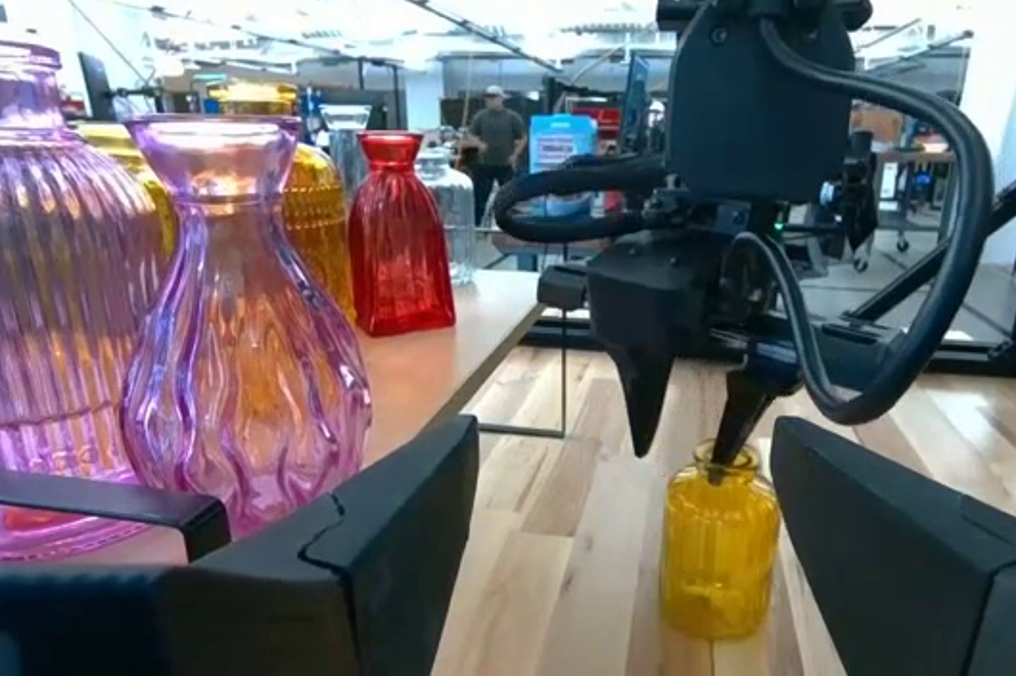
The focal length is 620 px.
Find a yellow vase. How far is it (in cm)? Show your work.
Position in the image: (719, 523)
Edges: (664, 537), (775, 547)
Apparent size = √((775 - 664)² + (547 - 537)²) = 111 px
True size ≈ 5.8 cm
Depth = focal length × true size / apparent size = 620 × 5.8 / 111 = 32.4 cm
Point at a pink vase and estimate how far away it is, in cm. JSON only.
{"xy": [248, 387], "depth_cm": 15.3}
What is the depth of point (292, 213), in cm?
25.4
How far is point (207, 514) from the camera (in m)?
0.13
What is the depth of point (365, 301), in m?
0.35
